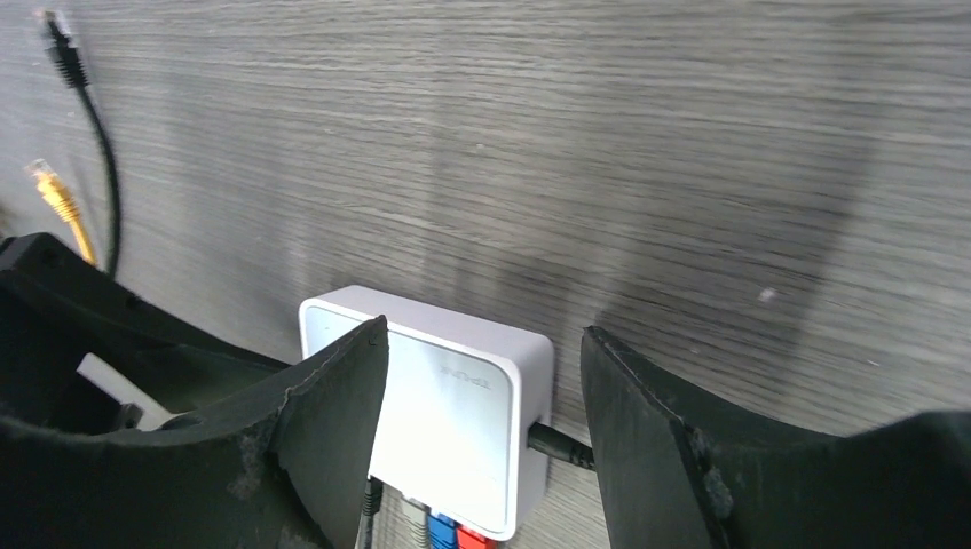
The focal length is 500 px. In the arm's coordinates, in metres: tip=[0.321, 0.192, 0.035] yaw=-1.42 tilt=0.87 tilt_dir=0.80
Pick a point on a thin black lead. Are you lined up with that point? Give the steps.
Thin black lead: pixel (561, 446)
Spot straight below the gripper: (517, 314)
Gap right in the image ≈ 0.024 m
Gap up in the image ≈ -0.036 m
Image right, in the arm's axes = (cos(yaw), sin(yaw)) = (cos(-1.42), sin(-1.42)) = (0.150, -0.989)
Image up, in the arm's axes = (-sin(yaw), cos(yaw)) = (0.989, 0.150)
Move = gap right * image right + gap up * image up = 0.024 * (0.150, -0.989) + (-0.036) * (0.989, 0.150) = (-0.032, -0.029) m
New position = tip + move = (0.321, 0.192) + (-0.032, -0.029) = (0.289, 0.163) m
Distance to move = sqrt((-0.032)^2 + (-0.029)^2) = 0.043 m
Lined up (within 0.02 m)? 0.043 >= 0.02, so no
